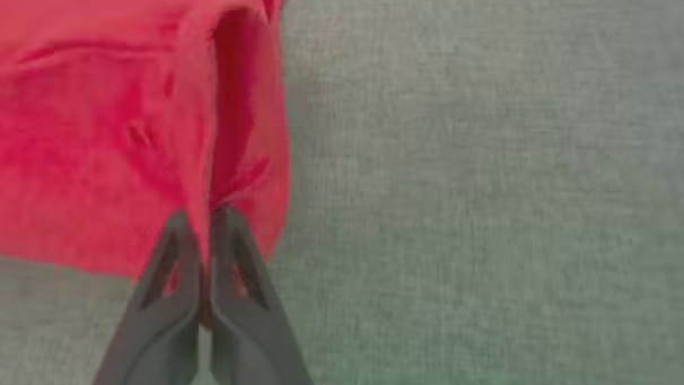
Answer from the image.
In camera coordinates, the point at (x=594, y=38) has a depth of 0.219 m.
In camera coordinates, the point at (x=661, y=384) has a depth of 0.164 m.
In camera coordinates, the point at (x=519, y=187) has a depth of 0.187 m.
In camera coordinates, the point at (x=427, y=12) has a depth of 0.222 m.
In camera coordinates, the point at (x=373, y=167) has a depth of 0.187 m.
